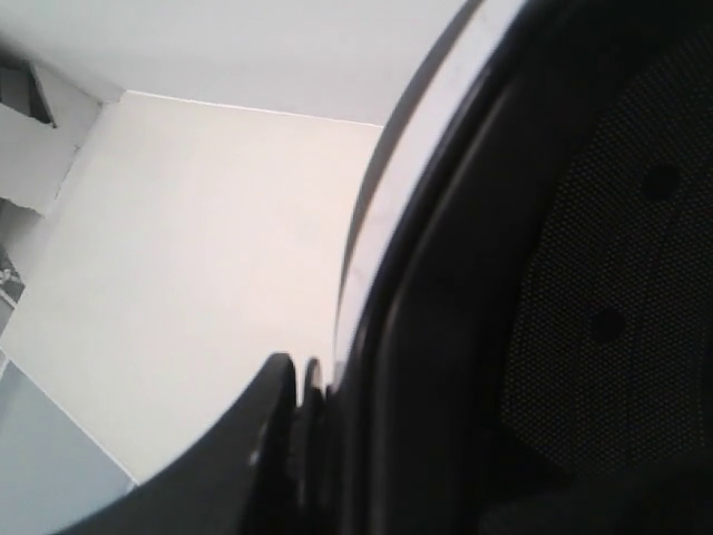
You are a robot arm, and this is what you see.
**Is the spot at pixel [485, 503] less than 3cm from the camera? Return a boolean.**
False

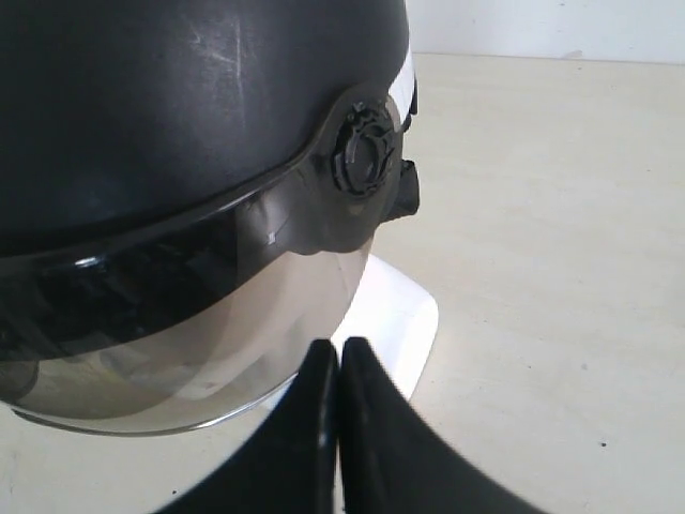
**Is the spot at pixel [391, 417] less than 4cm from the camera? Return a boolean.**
False

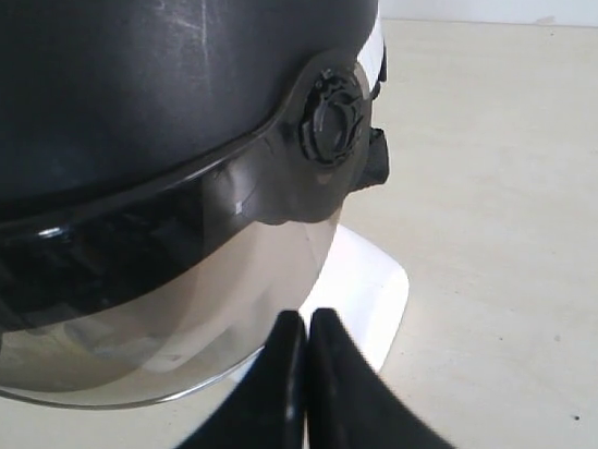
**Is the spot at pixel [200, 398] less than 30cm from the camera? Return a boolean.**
False

